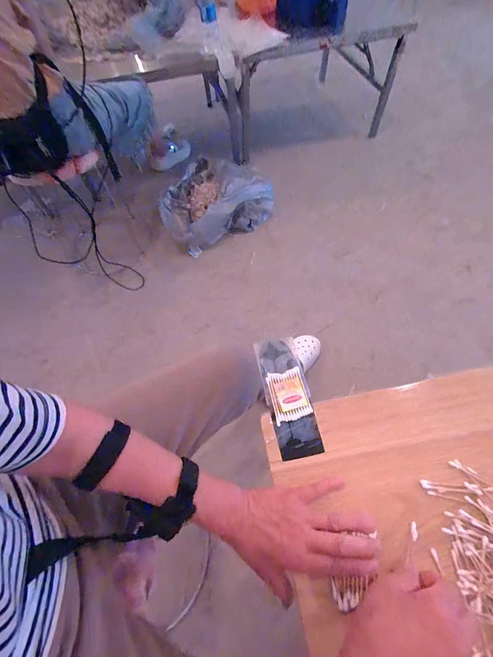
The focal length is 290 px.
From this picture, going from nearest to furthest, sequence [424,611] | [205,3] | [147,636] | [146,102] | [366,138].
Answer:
[424,611] → [147,636] → [205,3] → [146,102] → [366,138]

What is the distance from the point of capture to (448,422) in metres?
0.400

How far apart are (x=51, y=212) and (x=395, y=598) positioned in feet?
5.104

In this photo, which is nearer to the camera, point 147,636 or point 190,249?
point 147,636

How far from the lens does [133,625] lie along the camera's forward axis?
1.116 feet

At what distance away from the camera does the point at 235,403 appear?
48.6 centimetres

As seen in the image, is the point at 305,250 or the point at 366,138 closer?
the point at 305,250

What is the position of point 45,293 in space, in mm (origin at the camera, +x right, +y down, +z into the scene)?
(-816, -142, 1165)

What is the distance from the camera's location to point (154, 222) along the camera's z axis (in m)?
1.211

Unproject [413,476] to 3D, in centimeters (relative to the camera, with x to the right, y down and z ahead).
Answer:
(21.7, 19.2, 37.1)

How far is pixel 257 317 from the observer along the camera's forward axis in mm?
1076

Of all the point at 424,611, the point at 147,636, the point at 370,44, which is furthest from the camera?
the point at 370,44

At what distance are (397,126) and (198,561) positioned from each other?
2.054 m

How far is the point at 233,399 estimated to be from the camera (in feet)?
1.608

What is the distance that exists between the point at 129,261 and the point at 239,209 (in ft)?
1.667

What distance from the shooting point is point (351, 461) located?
1.261 feet

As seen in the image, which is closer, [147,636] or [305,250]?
[147,636]

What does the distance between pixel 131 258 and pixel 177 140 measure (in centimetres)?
65.9

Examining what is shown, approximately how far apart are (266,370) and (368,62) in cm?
169.0

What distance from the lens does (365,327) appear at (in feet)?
3.386

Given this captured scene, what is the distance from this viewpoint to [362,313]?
42.03 inches

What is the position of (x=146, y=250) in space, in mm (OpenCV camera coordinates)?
(-423, -331, 1208)

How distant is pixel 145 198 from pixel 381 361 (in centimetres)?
116.1
